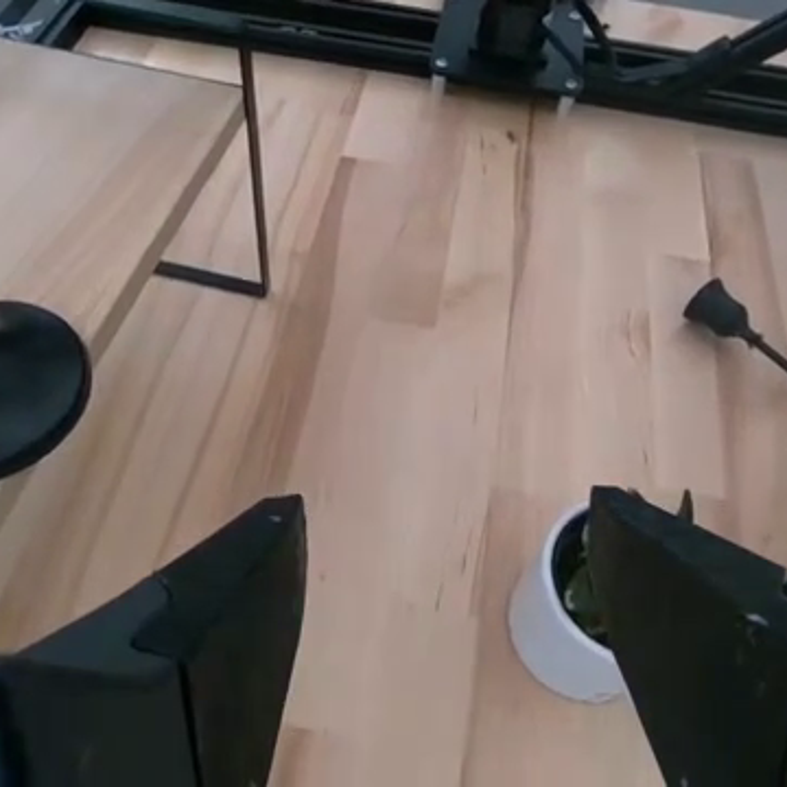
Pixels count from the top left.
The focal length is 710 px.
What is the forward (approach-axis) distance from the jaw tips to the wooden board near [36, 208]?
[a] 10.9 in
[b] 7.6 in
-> [b]
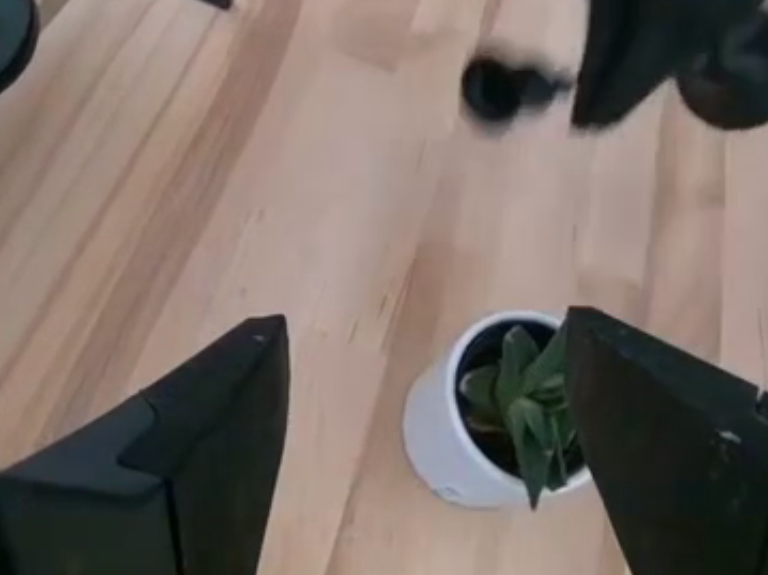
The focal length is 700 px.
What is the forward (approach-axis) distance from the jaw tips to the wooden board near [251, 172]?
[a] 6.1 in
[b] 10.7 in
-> [b]
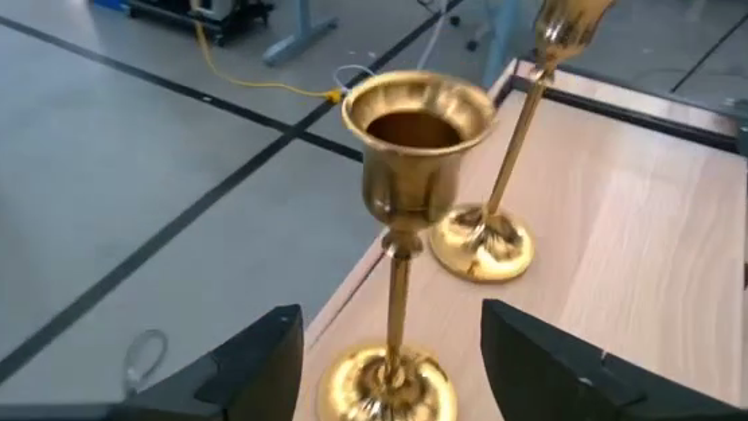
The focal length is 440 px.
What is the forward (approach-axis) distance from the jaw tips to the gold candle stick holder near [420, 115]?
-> 0.9 in
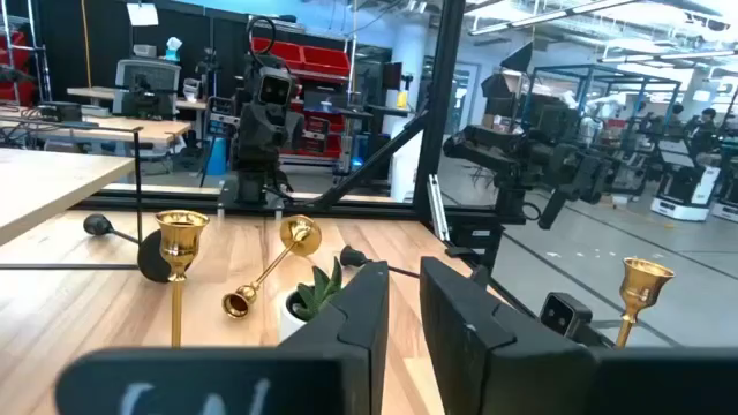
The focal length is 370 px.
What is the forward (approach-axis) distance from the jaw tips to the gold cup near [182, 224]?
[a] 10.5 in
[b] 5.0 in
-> [b]
